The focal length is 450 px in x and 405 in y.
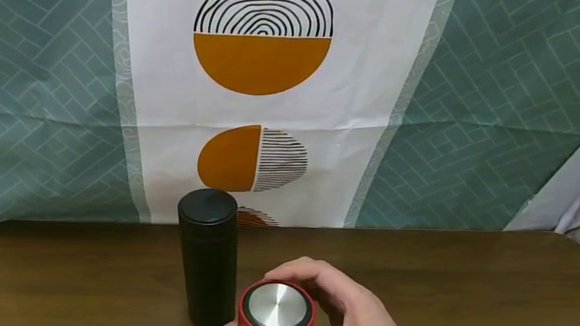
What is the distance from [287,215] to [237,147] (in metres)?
0.197

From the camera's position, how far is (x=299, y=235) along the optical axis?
0.773 metres

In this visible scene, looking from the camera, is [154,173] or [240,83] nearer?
[240,83]

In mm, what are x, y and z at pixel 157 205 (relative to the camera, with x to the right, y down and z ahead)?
(-196, 69, 645)

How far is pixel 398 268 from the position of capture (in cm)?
71.3

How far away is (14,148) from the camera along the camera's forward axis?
563 mm

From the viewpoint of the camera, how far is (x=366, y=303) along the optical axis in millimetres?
384

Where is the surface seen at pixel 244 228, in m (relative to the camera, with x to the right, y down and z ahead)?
(-0.078, 0.126, 0.765)

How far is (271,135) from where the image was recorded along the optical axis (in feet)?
1.957

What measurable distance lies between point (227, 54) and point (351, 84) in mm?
156

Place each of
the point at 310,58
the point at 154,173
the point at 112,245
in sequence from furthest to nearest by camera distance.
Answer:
the point at 112,245
the point at 154,173
the point at 310,58

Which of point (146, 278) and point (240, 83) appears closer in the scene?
point (240, 83)

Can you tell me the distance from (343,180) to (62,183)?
0.407 m

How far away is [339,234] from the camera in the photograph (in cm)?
77.8

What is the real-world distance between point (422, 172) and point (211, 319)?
15.48 inches

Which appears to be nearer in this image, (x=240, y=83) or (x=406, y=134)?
(x=240, y=83)

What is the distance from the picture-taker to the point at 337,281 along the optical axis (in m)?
0.387

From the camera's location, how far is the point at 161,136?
1.870ft

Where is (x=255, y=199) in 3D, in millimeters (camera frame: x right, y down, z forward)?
(-54, 63, 697)

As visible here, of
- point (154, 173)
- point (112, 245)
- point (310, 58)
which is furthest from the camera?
point (112, 245)

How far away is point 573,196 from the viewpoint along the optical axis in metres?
0.780

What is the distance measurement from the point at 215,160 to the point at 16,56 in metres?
0.278

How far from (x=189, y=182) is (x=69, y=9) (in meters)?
0.276
